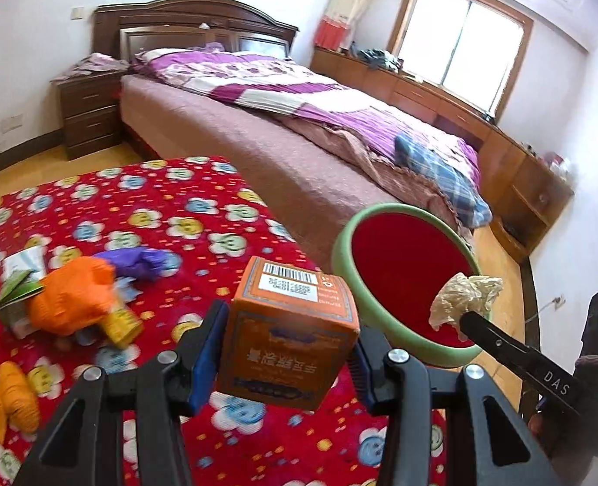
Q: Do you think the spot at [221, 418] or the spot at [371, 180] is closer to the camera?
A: The spot at [221, 418]
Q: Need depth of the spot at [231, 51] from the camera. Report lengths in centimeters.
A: About 182.4 cm
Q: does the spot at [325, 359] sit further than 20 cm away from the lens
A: No
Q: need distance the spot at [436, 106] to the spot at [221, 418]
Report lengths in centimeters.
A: About 302.9 cm
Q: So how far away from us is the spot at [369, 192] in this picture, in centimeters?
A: About 68.4 cm
